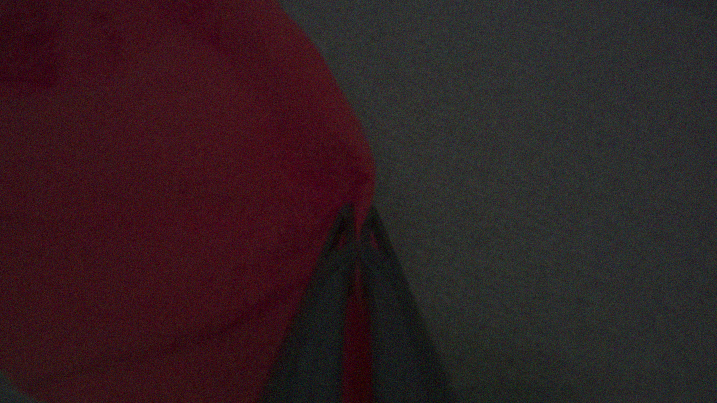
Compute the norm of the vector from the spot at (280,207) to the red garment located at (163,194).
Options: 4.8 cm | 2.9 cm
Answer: 4.8 cm
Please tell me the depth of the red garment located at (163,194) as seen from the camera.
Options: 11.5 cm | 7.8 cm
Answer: 11.5 cm
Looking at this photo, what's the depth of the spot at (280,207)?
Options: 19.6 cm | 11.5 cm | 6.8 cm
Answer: 11.5 cm
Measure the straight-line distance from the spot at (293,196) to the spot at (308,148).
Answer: 2.2 cm.
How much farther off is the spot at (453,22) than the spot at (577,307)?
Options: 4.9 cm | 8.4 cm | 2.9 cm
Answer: 4.9 cm
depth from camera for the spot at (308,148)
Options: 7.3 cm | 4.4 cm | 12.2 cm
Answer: 12.2 cm
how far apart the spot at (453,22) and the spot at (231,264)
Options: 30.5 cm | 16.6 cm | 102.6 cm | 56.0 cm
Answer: 16.6 cm
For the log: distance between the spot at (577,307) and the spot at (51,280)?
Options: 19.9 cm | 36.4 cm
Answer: 19.9 cm
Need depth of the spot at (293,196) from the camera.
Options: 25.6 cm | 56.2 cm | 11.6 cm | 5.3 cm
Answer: 11.6 cm
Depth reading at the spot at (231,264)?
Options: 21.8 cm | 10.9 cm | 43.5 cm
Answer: 10.9 cm
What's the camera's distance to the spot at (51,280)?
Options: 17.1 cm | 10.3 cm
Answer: 10.3 cm
